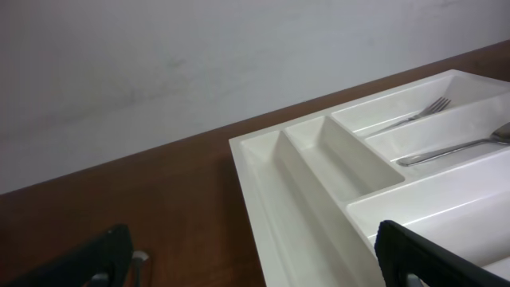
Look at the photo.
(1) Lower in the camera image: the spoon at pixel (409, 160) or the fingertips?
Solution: In the camera image, the fingertips appear lower than the spoon at pixel (409, 160).
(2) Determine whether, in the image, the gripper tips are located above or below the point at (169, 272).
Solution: The gripper tips appear above the point at (169, 272) in the image.
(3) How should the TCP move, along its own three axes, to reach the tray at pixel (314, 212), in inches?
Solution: The TCP reaches the tray at pixel (314, 212) after a tool-frame translation of 2.9 in right, 5.7 in down and 7.1 in forward.
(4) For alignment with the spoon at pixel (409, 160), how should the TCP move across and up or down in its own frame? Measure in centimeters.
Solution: It's 22.0 cm right and 11.1 cm down in the gripper's frame.
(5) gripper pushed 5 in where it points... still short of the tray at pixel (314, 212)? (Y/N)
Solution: Y
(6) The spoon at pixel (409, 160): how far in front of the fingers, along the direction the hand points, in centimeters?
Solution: Around 25.0 cm forward.
